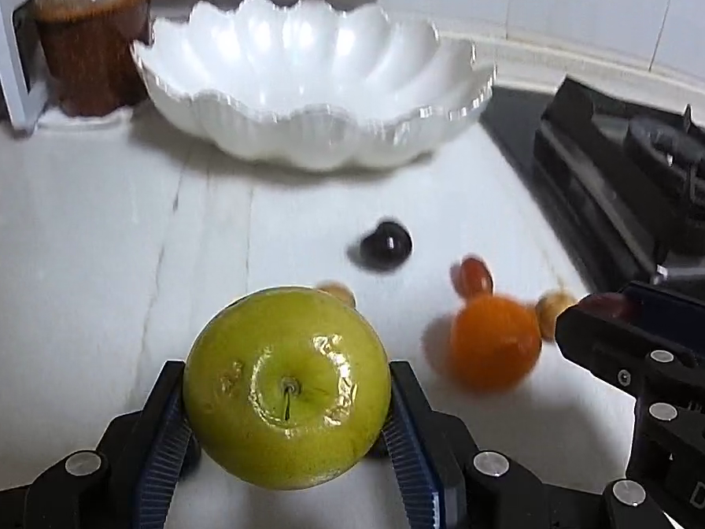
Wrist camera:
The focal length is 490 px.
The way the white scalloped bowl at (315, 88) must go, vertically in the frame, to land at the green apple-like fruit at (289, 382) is down.
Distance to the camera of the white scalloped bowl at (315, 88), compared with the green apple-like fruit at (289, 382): farther.
